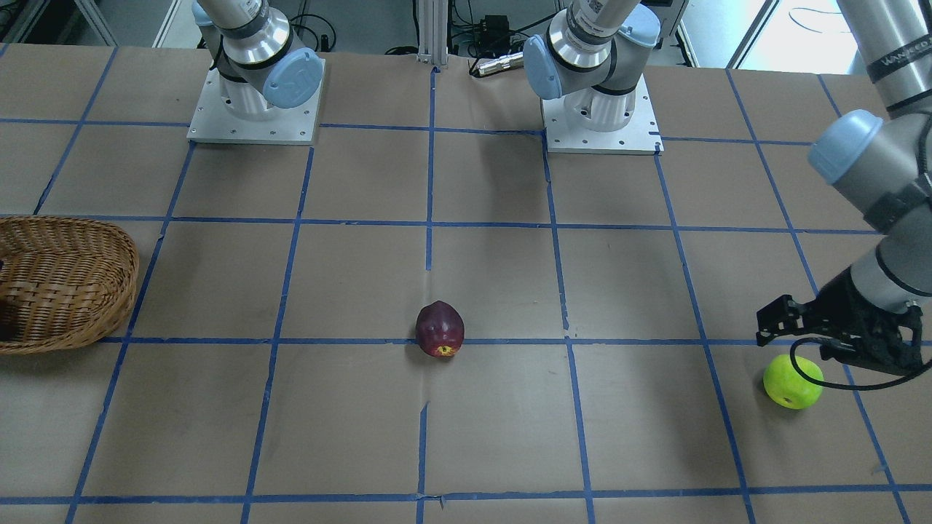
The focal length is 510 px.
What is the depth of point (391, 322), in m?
0.866
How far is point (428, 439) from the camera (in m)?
0.772
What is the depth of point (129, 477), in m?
0.724
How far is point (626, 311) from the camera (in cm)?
89.9
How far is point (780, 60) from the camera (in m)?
2.564
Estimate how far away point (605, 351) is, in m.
0.859
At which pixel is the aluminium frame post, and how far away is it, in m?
(433, 14), 1.090 m
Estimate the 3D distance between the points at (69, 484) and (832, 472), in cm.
112.4
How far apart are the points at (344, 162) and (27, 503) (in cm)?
72.8
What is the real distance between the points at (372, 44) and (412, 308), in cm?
178.7
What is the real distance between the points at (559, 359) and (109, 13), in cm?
289.3
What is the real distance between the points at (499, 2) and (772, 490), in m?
2.286
